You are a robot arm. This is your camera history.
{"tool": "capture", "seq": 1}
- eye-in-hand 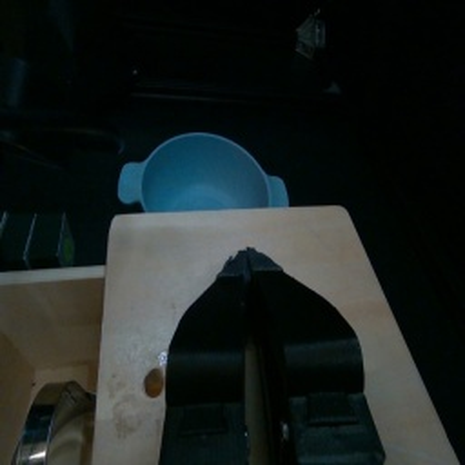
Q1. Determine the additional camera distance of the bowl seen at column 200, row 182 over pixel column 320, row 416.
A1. Approximately 27 cm

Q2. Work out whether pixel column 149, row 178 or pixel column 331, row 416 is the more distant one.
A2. Pixel column 149, row 178

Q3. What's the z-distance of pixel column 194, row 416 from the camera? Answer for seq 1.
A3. Approximately 7 cm

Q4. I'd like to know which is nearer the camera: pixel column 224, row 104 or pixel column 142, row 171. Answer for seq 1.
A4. Pixel column 142, row 171

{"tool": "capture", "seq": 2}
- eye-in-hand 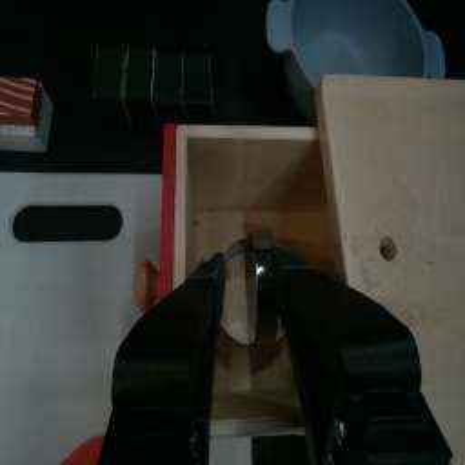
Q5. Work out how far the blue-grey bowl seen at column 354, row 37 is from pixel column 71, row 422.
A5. Approximately 38 cm

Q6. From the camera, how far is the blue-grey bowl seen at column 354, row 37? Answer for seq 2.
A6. Approximately 30 cm

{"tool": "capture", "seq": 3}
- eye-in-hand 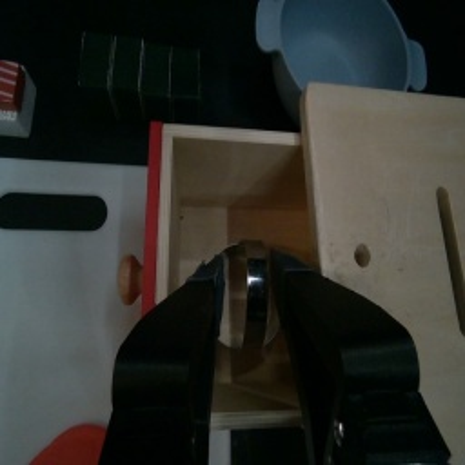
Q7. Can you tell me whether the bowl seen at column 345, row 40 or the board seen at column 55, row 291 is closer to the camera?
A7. The board

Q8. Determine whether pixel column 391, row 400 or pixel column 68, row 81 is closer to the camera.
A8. Pixel column 391, row 400

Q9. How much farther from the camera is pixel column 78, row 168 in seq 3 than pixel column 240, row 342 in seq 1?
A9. 19 cm

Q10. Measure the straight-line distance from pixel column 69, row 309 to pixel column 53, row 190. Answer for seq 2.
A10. Approximately 9 cm

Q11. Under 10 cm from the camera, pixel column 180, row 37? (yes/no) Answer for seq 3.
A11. No

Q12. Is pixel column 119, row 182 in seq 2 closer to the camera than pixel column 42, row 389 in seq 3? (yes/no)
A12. No

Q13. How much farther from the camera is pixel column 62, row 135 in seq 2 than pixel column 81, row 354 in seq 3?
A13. 4 cm

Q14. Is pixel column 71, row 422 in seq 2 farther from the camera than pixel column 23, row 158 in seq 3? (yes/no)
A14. No

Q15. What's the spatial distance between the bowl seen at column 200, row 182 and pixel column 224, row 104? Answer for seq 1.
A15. Approximately 18 cm

